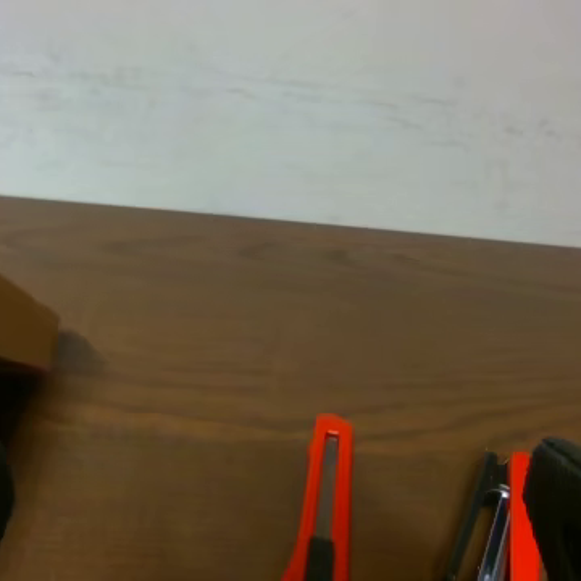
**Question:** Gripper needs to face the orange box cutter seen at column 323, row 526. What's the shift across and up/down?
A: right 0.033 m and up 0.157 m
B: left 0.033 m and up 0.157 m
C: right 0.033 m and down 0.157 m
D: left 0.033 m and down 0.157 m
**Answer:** C

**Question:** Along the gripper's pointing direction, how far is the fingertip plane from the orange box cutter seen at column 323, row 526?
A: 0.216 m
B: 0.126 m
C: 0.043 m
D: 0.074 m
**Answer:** B

